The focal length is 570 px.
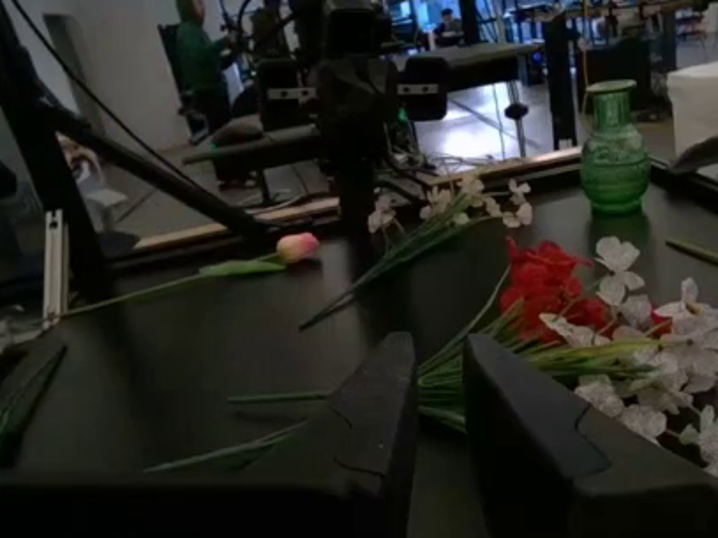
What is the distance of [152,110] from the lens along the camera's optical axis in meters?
5.67

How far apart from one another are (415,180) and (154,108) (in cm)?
552.1

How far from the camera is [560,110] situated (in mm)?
3524

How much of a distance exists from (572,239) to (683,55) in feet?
16.39

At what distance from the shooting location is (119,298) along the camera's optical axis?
26.66 inches

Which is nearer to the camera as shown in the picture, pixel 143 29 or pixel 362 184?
pixel 362 184

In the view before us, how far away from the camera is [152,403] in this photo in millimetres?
450

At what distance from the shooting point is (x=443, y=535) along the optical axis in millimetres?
277

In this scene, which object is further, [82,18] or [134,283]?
[82,18]

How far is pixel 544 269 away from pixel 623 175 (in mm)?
254

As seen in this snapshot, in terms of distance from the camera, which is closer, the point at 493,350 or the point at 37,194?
the point at 493,350

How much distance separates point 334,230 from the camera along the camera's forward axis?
758mm

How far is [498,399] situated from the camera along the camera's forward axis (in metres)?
0.08

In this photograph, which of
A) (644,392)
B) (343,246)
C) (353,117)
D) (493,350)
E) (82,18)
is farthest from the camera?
(82,18)

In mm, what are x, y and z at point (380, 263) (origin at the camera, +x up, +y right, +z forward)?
(5, 22, 585)

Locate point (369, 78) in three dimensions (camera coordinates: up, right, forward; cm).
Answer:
(17.9, 1.1, 53.5)

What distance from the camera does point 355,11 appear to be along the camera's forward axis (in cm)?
55.0

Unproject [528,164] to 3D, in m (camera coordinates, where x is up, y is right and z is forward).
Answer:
(0.147, 0.239, 0.795)

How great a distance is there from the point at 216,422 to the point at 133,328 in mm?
232

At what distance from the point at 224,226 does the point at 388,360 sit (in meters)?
0.73

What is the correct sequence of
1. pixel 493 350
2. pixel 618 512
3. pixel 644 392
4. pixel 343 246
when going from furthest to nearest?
pixel 343 246 > pixel 644 392 > pixel 493 350 > pixel 618 512

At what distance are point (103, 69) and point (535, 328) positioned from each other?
6.10 meters

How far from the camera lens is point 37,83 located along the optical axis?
680 millimetres
